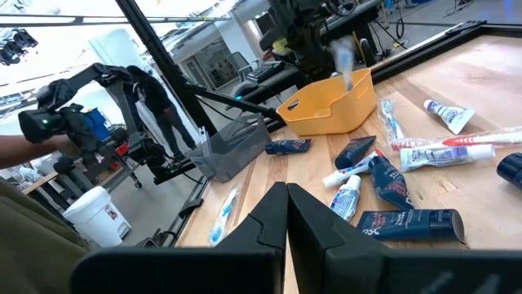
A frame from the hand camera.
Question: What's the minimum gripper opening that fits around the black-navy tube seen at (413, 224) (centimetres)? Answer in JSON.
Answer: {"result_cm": 2.9}

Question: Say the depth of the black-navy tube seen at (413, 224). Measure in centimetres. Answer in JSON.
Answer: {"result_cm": 25.0}

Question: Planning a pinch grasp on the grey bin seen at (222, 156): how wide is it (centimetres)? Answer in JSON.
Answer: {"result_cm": 20.0}

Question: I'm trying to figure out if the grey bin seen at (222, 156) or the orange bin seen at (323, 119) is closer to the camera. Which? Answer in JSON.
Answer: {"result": "orange bin"}

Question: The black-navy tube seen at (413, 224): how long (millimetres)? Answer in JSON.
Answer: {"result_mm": 100}

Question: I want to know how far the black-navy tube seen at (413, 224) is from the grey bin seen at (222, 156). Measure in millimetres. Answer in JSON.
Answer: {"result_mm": 453}

